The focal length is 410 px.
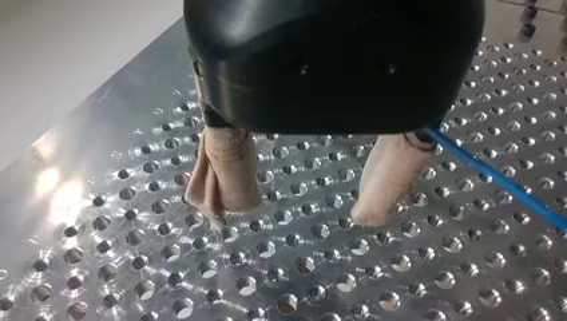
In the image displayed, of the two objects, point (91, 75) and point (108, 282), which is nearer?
point (108, 282)

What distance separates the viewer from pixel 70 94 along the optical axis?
268mm

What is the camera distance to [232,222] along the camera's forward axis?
0.205m

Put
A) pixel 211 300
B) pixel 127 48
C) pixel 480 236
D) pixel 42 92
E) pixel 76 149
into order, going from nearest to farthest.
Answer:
pixel 211 300 → pixel 480 236 → pixel 76 149 → pixel 42 92 → pixel 127 48

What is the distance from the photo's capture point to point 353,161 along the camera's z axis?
0.759ft

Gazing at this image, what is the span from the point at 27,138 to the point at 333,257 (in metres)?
0.192

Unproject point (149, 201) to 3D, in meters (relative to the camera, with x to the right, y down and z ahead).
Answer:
(-0.073, 0.015, 0.212)

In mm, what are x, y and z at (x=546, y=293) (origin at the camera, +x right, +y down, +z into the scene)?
(116, 54, 183)

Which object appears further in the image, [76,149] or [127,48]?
[127,48]

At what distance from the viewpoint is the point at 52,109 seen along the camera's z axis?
0.259 meters

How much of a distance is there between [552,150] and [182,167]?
214mm

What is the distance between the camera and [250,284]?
18.4 cm

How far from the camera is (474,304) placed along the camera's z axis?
0.588 ft

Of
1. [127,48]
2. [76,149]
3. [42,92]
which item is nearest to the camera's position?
[76,149]

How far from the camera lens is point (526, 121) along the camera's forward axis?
0.258 meters

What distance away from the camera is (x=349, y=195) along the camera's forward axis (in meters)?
0.216

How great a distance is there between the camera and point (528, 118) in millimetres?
257

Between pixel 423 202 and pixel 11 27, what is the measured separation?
1.099 ft

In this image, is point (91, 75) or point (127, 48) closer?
point (91, 75)

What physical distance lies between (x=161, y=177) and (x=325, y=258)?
10.0 cm

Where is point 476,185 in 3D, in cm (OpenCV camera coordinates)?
(10.2, 0.7, 22.2)

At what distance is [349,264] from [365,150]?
74 millimetres

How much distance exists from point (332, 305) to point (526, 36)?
10.52 inches
